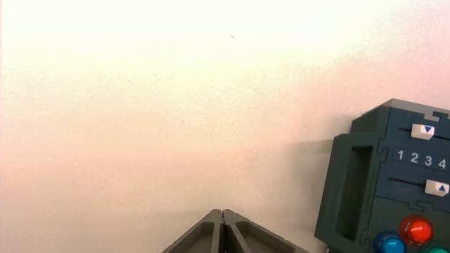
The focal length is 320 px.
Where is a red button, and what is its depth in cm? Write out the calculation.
Position in the image: (416, 230)
Edges: (416, 215), (416, 245)
Span in the image = 245 − 215 = 30 px
Actual span ≈ 3.1 cm
Distance from the camera = focal length × actual span / span in the image = 320 × 3.1 / 30 = 33.1 cm
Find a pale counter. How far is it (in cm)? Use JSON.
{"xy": [112, 171], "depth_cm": 44.1}
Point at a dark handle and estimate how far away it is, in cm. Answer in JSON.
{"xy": [348, 193], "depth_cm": 37.2}
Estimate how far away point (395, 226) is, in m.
0.333
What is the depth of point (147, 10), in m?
0.459
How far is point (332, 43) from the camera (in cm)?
44.3
